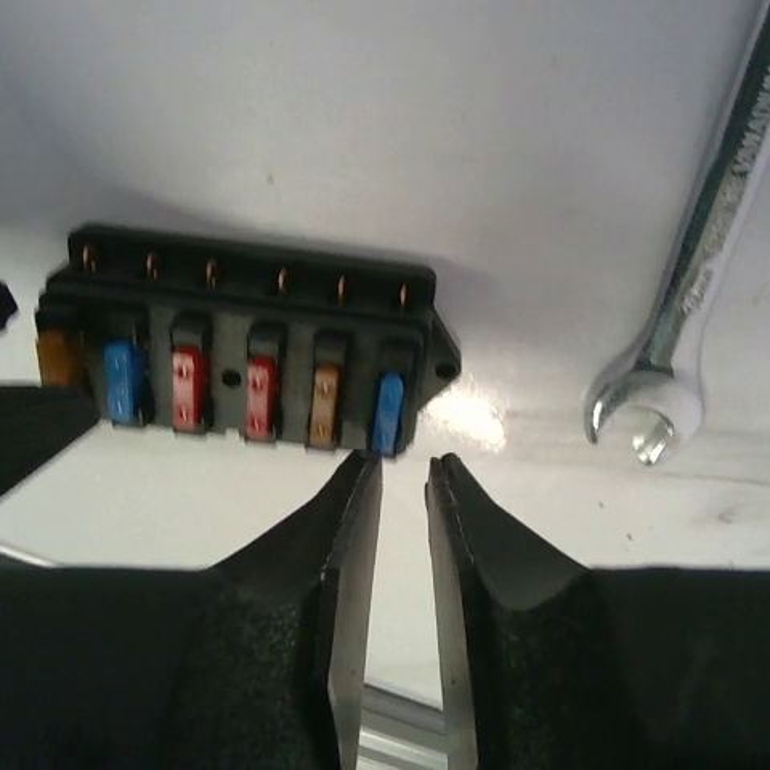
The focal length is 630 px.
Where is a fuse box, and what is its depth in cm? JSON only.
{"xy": [270, 344], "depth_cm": 14.7}
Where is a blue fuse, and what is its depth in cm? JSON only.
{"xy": [390, 389], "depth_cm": 15.0}
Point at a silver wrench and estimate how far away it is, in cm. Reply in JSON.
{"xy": [655, 377], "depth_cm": 17.8}
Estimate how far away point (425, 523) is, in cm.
21.1
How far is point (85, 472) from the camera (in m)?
0.20
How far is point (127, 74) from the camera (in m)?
0.15
